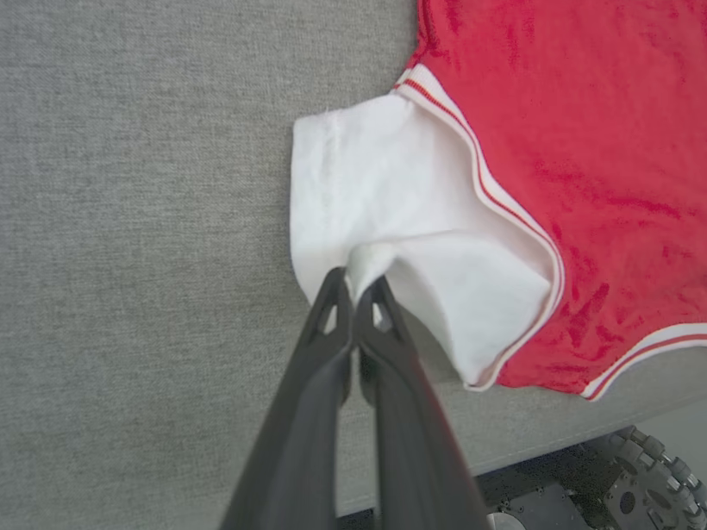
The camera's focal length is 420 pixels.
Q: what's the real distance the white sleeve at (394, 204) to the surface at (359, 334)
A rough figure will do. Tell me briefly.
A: Straight line: 92 millimetres.
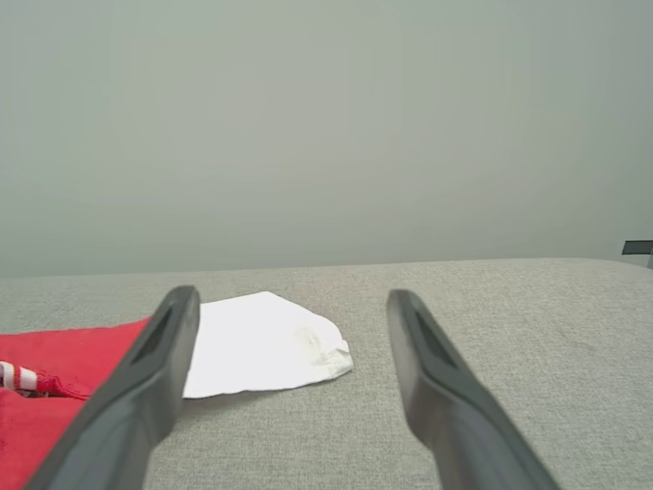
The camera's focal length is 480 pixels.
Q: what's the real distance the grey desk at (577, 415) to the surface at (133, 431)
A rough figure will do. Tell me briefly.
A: Straight line: 290 millimetres.
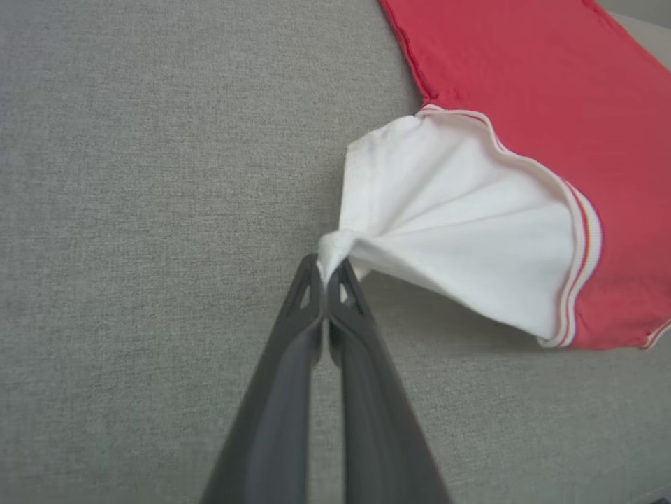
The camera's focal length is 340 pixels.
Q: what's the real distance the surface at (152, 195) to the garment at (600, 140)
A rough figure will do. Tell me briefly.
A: Straight line: 337 millimetres.
